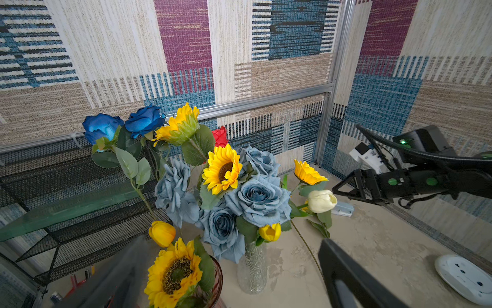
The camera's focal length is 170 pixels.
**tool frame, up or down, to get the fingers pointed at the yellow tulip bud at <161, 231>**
Go down.

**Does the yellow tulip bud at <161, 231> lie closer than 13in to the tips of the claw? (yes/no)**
yes

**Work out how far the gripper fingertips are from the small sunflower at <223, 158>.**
About 18cm.

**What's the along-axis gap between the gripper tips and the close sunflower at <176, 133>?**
Roughly 18cm.

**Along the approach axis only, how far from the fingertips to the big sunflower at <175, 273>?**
About 9cm along the axis.

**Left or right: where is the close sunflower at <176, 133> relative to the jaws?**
For the close sunflower at <176, 133>, it's left.

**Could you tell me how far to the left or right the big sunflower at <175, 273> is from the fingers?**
About 10cm to the left.

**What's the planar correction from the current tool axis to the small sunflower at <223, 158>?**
Move 2cm to the left and 5cm down.

